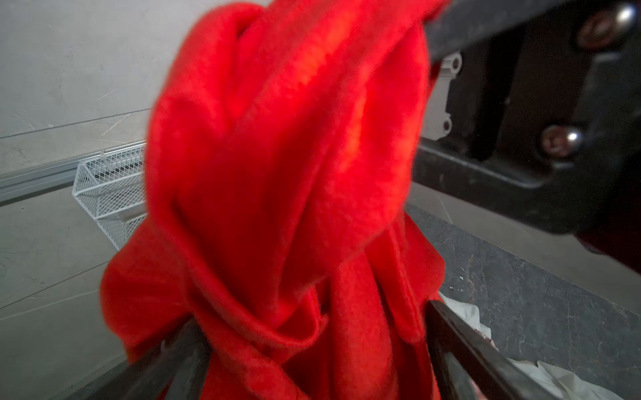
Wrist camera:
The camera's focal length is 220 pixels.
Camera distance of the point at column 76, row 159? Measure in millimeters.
378 mm.
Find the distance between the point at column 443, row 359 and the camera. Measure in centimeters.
8.0 cm.
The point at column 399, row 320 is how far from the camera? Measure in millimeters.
80 mm.
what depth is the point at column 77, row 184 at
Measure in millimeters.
323 mm.
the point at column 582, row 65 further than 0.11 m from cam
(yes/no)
No.
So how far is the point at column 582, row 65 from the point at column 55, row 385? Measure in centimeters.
86.8 cm.
